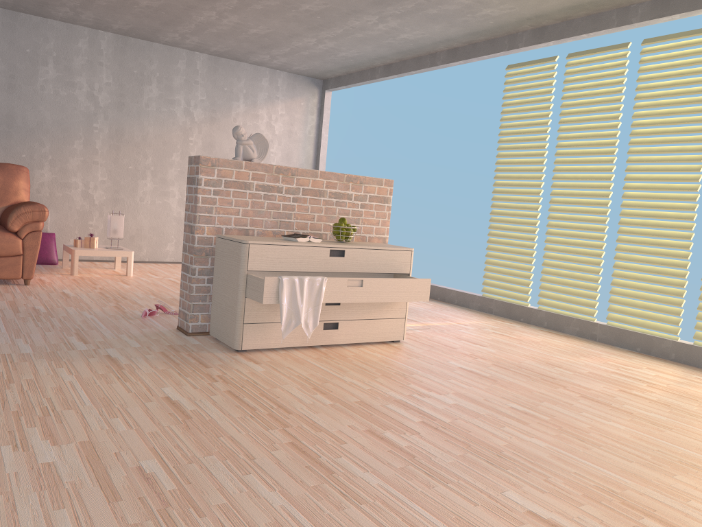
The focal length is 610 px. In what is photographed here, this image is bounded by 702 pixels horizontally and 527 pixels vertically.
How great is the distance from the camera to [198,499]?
1.67 meters

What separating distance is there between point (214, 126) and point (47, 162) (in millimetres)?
1880

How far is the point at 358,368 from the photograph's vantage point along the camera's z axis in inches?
126

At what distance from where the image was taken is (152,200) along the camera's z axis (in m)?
6.97

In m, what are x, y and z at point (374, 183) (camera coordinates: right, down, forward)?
(0.16, -0.55, 4.19)

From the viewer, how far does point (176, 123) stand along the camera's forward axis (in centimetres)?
701

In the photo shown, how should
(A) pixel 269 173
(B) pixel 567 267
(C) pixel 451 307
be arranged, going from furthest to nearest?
(C) pixel 451 307 > (B) pixel 567 267 > (A) pixel 269 173

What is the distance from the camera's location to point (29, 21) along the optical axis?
6081 millimetres

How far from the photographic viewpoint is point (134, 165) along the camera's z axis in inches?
268

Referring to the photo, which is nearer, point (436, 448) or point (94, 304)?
point (436, 448)

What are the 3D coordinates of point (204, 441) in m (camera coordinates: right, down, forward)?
(-0.50, 0.61, 2.07)

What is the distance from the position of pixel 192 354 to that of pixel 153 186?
4255 mm

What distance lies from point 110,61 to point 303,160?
8.44 feet

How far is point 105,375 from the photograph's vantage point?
2.69 metres

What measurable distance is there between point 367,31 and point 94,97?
304 cm

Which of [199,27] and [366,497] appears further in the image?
[199,27]

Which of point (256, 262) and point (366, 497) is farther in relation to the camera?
point (256, 262)

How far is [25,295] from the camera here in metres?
4.39

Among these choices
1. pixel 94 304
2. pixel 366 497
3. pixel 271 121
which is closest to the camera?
pixel 366 497

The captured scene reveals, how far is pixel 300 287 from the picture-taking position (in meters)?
3.18

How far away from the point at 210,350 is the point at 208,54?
16.0ft

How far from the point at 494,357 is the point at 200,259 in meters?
1.88

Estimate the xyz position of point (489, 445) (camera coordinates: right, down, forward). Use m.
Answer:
(0.51, 0.68, 2.26)
